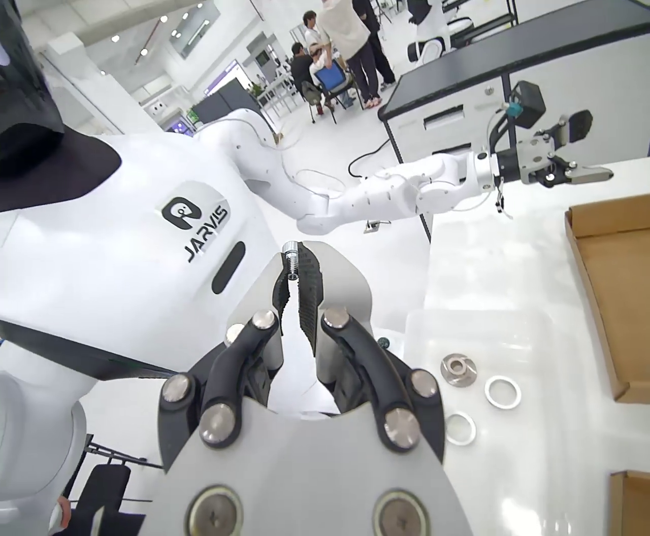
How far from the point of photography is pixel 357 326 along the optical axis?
0.275ft

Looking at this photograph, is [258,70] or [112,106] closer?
[112,106]

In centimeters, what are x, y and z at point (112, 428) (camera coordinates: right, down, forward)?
(-173.3, 146.6, 203.7)

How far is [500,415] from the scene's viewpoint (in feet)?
1.13

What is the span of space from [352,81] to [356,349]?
11.250 ft

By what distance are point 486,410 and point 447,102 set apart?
75.8cm

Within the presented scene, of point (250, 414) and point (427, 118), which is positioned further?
point (427, 118)

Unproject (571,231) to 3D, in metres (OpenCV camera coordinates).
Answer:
(0.453, -0.052, 0.389)

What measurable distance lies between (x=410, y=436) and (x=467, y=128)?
34.86 inches

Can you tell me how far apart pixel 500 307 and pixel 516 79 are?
1.901ft

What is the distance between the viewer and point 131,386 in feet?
7.60

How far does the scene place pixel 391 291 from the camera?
4.865 feet

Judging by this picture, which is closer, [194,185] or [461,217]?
[194,185]

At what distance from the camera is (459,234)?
576 millimetres

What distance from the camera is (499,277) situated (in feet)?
1.52

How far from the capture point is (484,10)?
2.28 metres

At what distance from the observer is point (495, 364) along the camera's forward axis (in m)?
0.39
